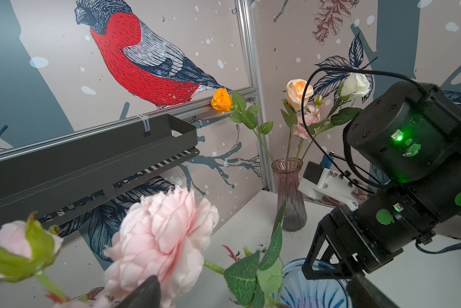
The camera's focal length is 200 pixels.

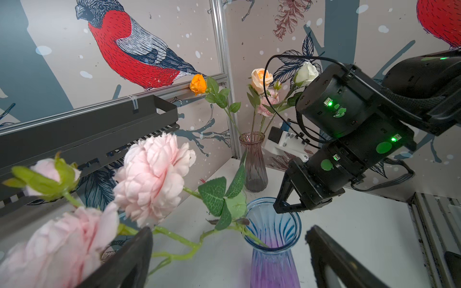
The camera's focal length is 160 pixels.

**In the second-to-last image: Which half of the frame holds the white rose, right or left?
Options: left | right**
right

